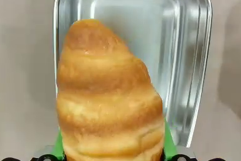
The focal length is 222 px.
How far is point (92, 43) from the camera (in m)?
0.096
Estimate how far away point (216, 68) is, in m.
0.243
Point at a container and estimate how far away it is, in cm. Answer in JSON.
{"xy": [187, 57], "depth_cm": 20.8}
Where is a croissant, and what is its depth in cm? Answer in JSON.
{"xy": [108, 112], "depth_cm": 9.2}
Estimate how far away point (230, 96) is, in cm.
25.5
